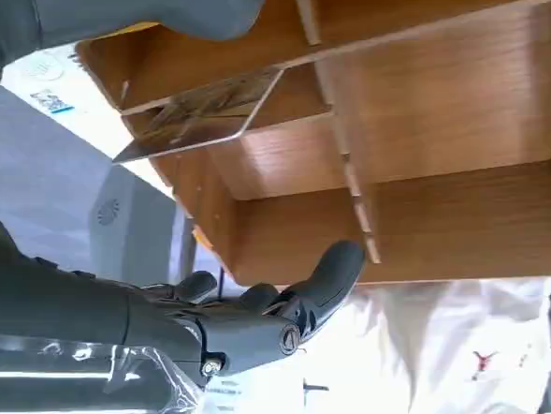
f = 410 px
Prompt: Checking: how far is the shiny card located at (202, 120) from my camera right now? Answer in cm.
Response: About 14.1 centimeters from the camera.

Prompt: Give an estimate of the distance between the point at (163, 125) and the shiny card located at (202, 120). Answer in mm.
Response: It's about 21 millimeters.

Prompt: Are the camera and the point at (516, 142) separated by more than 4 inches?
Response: Yes

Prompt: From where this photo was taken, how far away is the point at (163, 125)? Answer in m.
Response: That's 0.153 meters.

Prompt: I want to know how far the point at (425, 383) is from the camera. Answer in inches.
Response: 23.0 inches or so.

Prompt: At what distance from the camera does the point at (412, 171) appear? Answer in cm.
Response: About 24.2 centimeters.

